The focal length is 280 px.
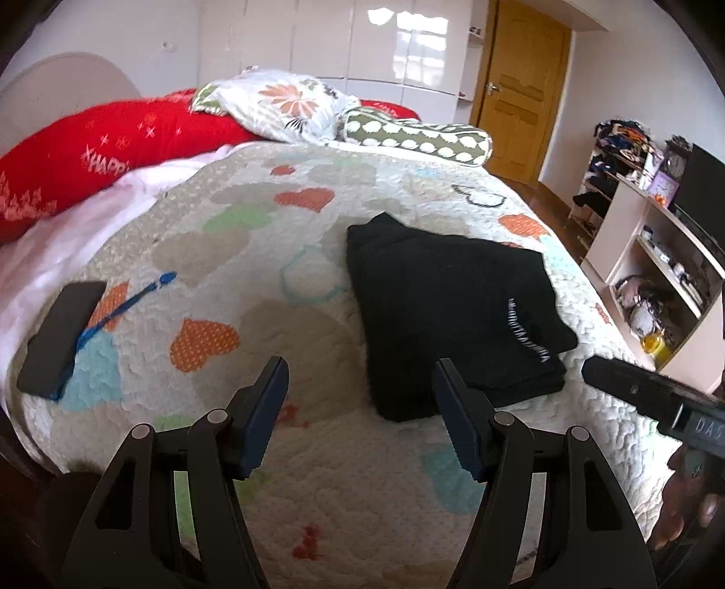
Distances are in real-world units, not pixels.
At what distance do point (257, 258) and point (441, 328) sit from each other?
199 mm

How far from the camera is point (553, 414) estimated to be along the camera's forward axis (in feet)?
0.544

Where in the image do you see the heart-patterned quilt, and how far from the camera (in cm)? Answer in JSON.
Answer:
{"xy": [254, 254], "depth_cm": 28.3}

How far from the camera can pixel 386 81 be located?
1.620 metres

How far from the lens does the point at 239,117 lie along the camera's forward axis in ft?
1.880

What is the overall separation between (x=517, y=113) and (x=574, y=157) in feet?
2.409

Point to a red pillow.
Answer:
(104,150)

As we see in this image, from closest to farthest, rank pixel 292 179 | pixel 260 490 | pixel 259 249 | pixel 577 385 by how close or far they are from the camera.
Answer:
pixel 260 490 → pixel 577 385 → pixel 259 249 → pixel 292 179

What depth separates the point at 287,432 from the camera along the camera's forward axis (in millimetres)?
152

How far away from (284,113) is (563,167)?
286.6 centimetres

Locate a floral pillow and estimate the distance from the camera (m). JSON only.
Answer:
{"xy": [281, 102], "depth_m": 0.592}

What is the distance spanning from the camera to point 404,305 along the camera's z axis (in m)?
0.191

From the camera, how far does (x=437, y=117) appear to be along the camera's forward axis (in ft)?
5.881

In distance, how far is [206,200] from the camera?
0.381 meters

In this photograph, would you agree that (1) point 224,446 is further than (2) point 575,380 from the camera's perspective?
No

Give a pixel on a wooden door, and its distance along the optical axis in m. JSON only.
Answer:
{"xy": [521, 86], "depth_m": 1.852}

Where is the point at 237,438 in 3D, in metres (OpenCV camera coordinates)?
(-0.035, 0.040, 0.066)

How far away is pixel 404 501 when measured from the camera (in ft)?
0.413

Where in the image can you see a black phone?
[61,331]

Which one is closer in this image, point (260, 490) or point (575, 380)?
point (260, 490)

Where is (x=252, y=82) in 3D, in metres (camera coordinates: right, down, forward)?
(-0.297, -0.597, 0.567)

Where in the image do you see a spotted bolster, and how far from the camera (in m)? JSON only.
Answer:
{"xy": [417, 141], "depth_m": 0.640}

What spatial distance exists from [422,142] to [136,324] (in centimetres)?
72.3
